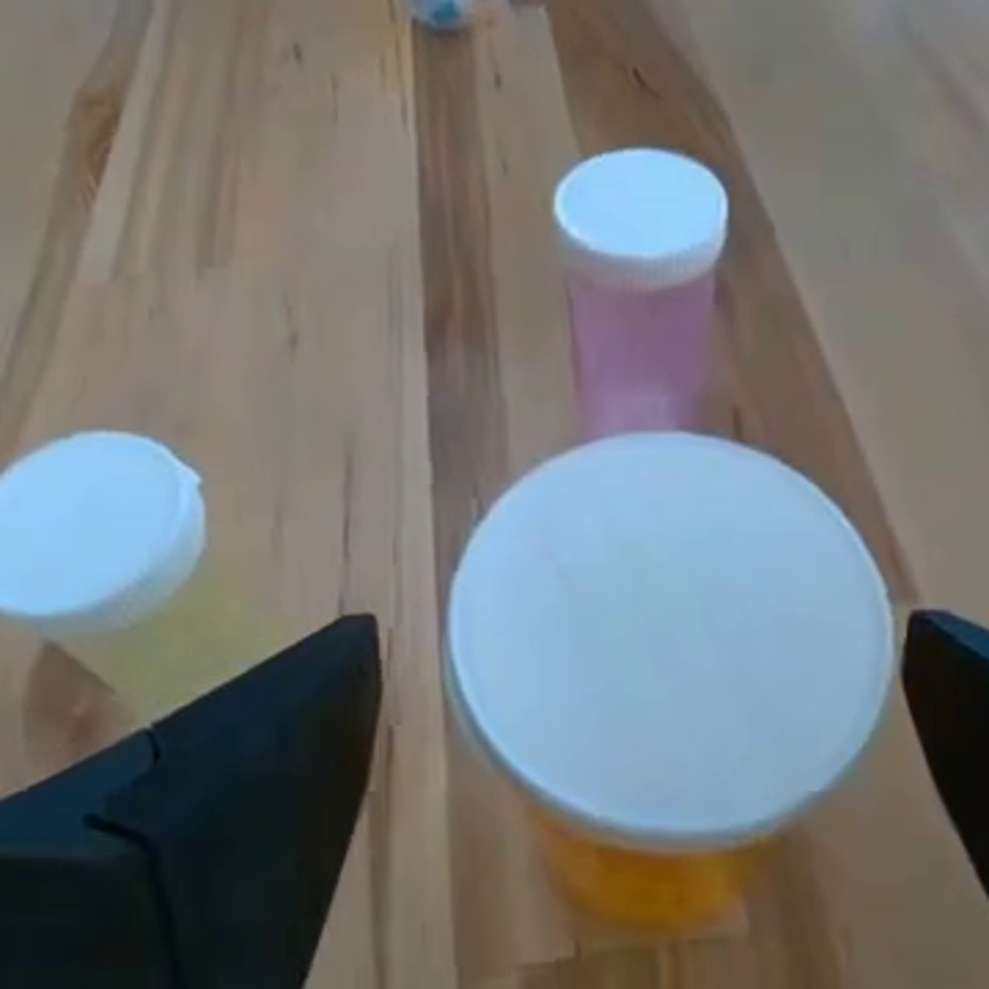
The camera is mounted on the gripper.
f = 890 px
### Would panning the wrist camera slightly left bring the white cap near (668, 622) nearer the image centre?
no

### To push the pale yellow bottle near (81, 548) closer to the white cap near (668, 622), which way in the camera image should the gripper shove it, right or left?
right

